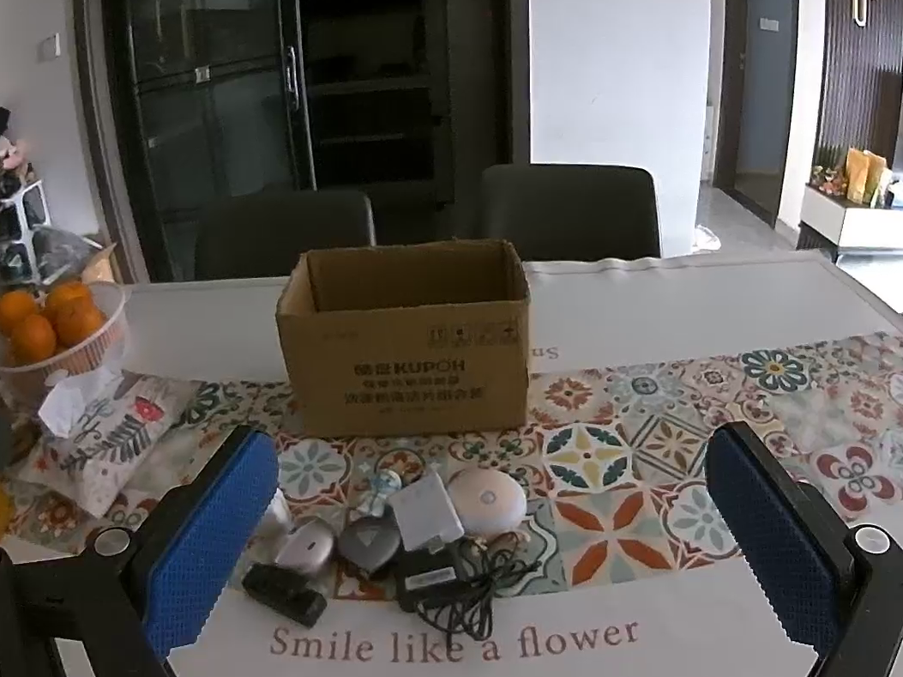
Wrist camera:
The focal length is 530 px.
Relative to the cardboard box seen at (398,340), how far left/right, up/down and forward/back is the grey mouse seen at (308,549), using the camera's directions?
left: 2.5 inches, then down: 6.3 inches, then back: 4.0 inches
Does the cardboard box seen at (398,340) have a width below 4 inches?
no
